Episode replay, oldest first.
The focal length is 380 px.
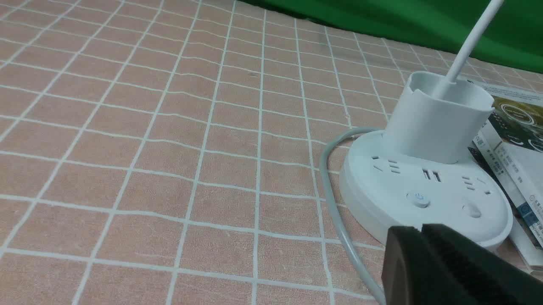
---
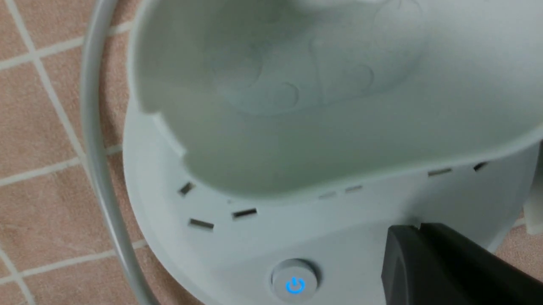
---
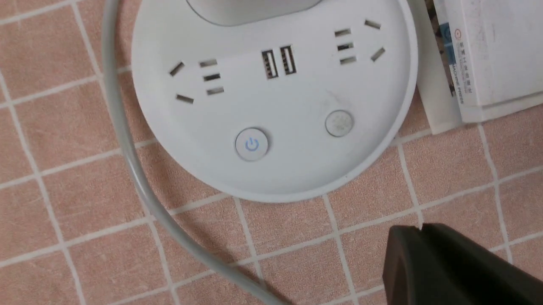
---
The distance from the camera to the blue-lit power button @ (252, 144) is 178 mm.
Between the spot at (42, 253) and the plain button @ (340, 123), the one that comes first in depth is the plain button @ (340, 123).
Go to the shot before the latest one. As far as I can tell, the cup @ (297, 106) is 116 mm from the camera.
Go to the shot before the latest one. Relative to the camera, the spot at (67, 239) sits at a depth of 157 mm.
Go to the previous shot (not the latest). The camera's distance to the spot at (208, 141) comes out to 74 mm.
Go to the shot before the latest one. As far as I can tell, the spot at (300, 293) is 131 mm from the camera.
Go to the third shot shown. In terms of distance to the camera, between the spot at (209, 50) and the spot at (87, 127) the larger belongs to the spot at (87, 127).
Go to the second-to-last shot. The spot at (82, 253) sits 159 mm from the camera.
